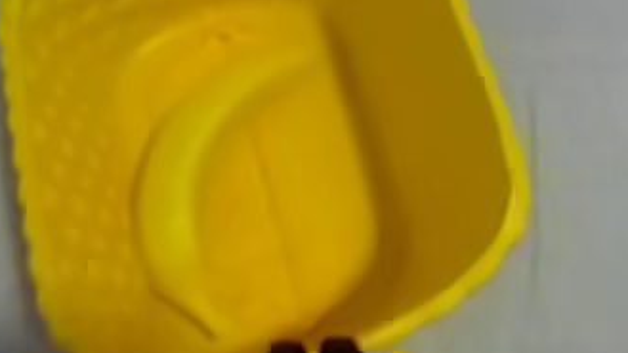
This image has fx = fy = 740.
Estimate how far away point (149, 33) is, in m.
0.40
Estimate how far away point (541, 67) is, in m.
0.41
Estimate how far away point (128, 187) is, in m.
0.38
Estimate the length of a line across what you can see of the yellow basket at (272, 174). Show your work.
Physical size ≈ 19.0 cm
Opposite edges: (20, 173), (482, 56)
Size in pixels = √((482 − 20)² + (173 − 56)²) = 477 px
